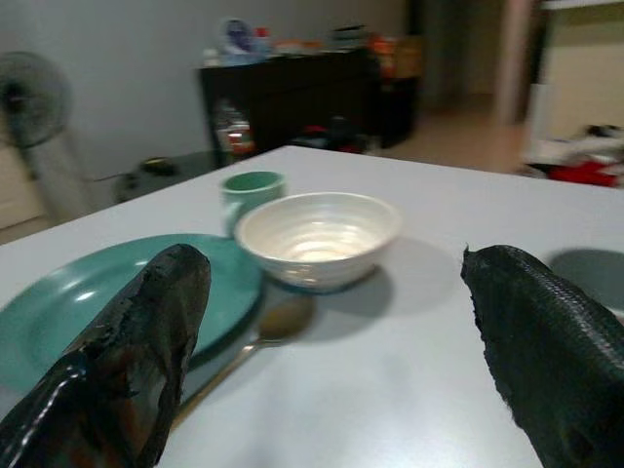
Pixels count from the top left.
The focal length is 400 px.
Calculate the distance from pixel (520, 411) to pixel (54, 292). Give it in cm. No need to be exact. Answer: ~43 cm
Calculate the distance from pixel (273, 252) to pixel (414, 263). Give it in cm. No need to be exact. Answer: ~15 cm
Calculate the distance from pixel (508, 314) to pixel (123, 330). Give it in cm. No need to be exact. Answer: ~7 cm
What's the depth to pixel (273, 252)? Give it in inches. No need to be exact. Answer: Roughly 16 in from the viewpoint.
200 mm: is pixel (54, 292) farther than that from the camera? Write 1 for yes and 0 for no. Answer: 1
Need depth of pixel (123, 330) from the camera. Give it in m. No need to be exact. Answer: Around 0.06 m.
